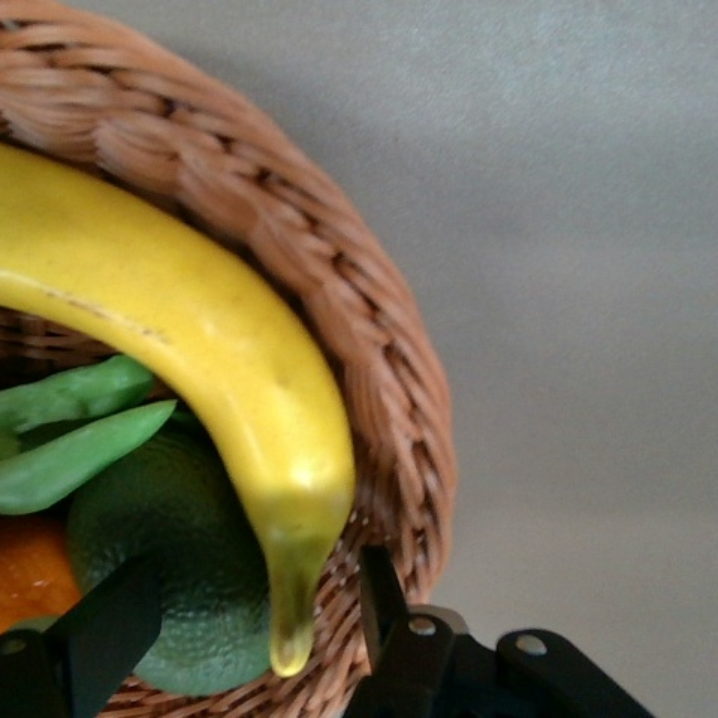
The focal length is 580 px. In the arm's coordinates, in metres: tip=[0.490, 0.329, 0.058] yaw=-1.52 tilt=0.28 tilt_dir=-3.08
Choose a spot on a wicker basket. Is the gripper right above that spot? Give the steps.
Wicker basket: at (53, 78)
Going straight down, the gripper lands at: (255, 572)
Gap right in the picture ≈ -0.035 m
Gap up in the picture ≈ 0.126 m
Picture right, in the arm's axes = (cos(yaw), sin(yaw)) = (cos(-1.52), sin(-1.52)) = (0.051, -0.999)
Picture up, in the arm's axes = (-sin(yaw), cos(yaw)) = (0.999, 0.051)
Move = gap right * picture right + gap up * picture up = -0.035 * (0.051, -0.999) + 0.126 * (0.999, 0.051) = (0.124, 0.041) m
New position = tip + move = (0.490, 0.329) + (0.124, 0.041) = (0.614, 0.370) m
Distance to move = sqrt(0.124^2 + 0.041^2) = 0.131 m
Lined up (within 0.02 m)? 0.131 >= 0.02, so no
